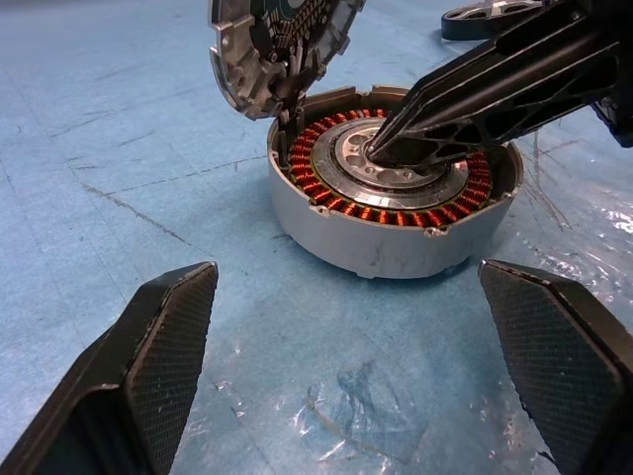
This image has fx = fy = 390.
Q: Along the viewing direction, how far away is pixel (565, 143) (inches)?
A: It's about 8.3 in away.
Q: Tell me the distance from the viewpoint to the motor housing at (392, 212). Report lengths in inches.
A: 4.9 in, roughly.
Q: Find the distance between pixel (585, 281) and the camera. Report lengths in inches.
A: It's roughly 5.6 in from the lens.
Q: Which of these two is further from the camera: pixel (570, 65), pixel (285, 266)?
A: Pixel (285, 266), I'd say.
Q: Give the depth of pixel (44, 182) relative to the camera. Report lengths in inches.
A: 6.8 in or so.
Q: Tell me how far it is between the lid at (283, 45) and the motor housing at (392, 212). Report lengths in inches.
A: I get 2.7 in.
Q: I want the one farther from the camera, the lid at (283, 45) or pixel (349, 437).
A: The lid at (283, 45) is more distant.
